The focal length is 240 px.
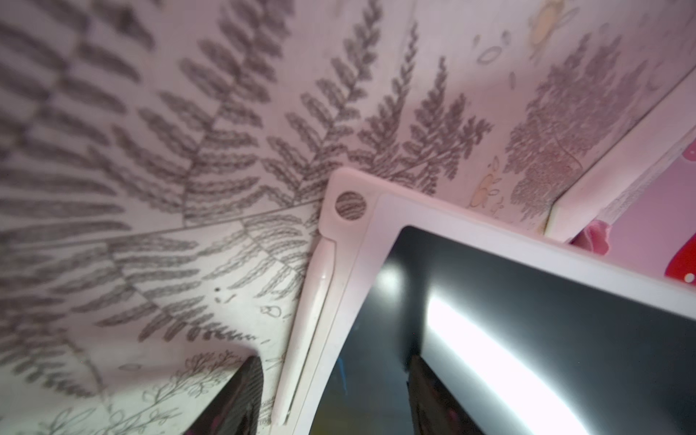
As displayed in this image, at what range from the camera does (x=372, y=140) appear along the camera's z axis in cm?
6.4

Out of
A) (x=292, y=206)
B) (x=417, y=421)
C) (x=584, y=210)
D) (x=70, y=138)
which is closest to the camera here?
(x=70, y=138)

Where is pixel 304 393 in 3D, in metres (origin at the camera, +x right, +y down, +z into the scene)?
(-0.018, 0.069, 0.100)

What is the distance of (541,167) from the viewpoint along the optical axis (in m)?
0.132

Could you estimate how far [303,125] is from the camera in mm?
53

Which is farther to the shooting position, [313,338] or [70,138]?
[313,338]

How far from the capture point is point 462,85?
70mm

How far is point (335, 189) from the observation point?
6.2 cm

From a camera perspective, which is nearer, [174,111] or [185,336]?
[174,111]

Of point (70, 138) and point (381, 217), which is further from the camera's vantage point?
point (381, 217)

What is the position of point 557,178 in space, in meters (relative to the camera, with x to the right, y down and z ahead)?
(0.127, -0.022, 0.153)

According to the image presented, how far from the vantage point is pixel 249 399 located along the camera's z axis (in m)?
0.078

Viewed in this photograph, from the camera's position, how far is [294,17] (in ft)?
0.139

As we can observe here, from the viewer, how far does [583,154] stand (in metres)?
0.153

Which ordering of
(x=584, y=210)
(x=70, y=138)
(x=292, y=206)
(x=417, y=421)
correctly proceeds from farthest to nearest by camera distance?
1. (x=584, y=210)
2. (x=417, y=421)
3. (x=292, y=206)
4. (x=70, y=138)

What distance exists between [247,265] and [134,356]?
3.7 centimetres

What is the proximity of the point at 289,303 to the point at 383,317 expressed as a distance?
32mm

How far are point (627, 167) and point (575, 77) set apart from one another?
0.634ft

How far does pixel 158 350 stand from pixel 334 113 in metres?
0.074

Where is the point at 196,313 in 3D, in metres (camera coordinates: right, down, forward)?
(-0.041, 0.024, 0.064)

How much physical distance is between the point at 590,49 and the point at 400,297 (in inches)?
4.33

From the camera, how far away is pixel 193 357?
0.237ft

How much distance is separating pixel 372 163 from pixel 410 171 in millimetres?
16
